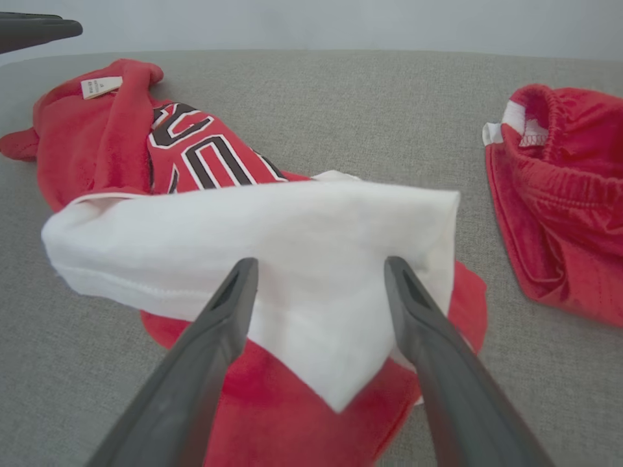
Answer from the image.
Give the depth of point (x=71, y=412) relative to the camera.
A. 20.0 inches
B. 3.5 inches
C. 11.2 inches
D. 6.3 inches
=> D. 6.3 inches
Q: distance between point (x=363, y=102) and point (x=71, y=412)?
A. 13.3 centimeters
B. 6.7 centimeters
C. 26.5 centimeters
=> C. 26.5 centimeters
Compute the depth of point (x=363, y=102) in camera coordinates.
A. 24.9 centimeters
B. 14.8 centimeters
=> A. 24.9 centimeters
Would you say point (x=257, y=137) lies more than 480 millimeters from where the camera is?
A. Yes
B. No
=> B. No
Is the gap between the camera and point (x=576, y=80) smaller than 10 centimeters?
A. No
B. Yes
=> A. No
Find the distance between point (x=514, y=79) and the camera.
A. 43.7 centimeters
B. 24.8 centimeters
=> B. 24.8 centimeters
